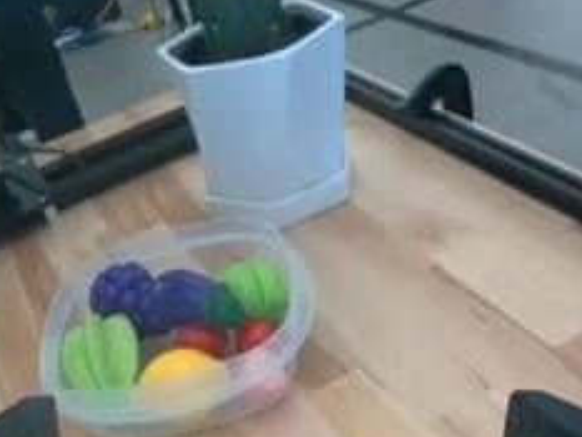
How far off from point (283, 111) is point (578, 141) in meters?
1.919

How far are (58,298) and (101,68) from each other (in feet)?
10.553

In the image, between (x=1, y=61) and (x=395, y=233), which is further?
(x=1, y=61)

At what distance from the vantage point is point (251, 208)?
0.646 m

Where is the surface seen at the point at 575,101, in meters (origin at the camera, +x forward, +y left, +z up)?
(2.537, -0.836, 0.343)

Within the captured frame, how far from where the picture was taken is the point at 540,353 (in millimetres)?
472

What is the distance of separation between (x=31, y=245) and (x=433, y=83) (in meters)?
0.383

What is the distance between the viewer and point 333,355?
0.506 m

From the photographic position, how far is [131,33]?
3.922m

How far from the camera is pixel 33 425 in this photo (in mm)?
90

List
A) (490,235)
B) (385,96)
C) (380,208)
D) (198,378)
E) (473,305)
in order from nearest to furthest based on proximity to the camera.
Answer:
(198,378), (473,305), (490,235), (380,208), (385,96)

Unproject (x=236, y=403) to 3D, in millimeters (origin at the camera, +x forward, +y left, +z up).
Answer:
(450, 32, -104)

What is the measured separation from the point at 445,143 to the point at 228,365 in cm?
32.3

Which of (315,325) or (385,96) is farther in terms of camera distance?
(385,96)

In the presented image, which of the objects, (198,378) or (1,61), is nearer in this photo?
(198,378)

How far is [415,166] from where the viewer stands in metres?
0.683

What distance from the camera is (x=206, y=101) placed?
595mm

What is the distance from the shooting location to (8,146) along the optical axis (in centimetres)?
77.5

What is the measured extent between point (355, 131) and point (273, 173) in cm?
16.1

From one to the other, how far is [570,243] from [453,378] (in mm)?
144

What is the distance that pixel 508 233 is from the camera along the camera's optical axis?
578mm

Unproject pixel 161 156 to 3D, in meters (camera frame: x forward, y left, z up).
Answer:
(0.795, 0.130, 0.061)

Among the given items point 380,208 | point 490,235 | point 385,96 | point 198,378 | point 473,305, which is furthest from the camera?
point 385,96
